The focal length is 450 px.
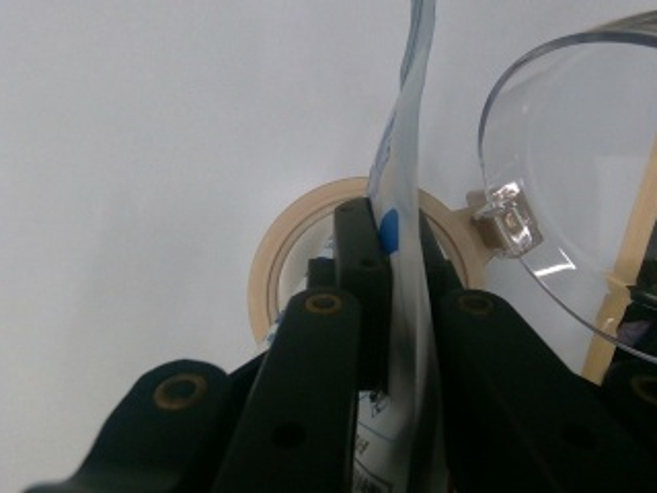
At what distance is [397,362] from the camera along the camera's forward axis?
0.08 m

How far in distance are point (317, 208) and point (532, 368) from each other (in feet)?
0.31

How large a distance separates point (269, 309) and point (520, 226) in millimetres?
83

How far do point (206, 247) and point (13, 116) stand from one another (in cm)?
11.8

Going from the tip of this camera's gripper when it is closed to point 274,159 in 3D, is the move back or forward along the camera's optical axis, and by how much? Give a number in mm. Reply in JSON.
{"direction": "forward", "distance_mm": 126}

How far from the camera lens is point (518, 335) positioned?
0.07 m

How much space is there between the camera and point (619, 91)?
24.1 cm

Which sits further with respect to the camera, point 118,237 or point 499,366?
point 118,237

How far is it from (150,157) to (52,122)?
0.173 ft

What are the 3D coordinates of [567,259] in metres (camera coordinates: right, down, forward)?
(0.071, 0.004, 0.129)

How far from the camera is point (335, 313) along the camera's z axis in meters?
0.07

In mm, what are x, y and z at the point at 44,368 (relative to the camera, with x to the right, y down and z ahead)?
(-149, 64, 238)

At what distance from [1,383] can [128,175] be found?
127 millimetres

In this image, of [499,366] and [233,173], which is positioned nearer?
[499,366]

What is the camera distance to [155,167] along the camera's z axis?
0.772 feet

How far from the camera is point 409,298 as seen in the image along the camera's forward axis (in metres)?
0.08

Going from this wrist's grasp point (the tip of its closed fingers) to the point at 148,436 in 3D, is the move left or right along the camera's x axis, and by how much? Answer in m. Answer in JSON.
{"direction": "left", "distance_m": 0.035}

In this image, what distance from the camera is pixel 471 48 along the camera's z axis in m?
0.24

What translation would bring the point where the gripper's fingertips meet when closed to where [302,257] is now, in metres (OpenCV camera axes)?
(-0.022, 0.002, 0.038)

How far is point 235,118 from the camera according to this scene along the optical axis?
23.6 centimetres

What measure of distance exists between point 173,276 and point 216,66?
0.368ft

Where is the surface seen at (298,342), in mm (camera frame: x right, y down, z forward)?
(-4, 15, 68)

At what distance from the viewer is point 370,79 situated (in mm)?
237

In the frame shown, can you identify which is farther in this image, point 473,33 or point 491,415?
point 473,33

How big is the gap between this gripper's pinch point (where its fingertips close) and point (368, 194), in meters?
0.02
